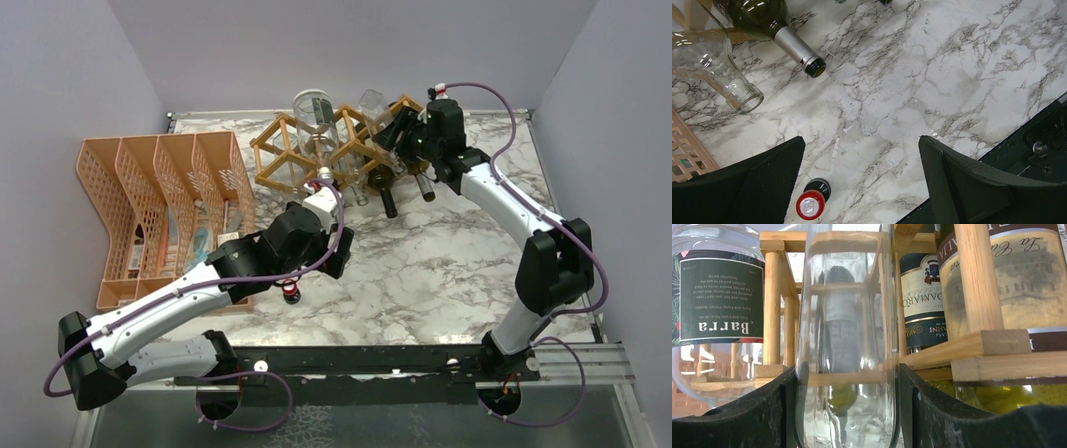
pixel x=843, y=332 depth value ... 12 centimeters
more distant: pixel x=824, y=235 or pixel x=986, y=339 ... Pixel x=824, y=235
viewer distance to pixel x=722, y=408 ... 8 centimeters
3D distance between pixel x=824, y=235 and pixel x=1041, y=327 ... 13 centimeters
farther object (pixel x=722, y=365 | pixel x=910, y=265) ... Pixel x=910, y=265
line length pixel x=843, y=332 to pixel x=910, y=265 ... 15 centimeters
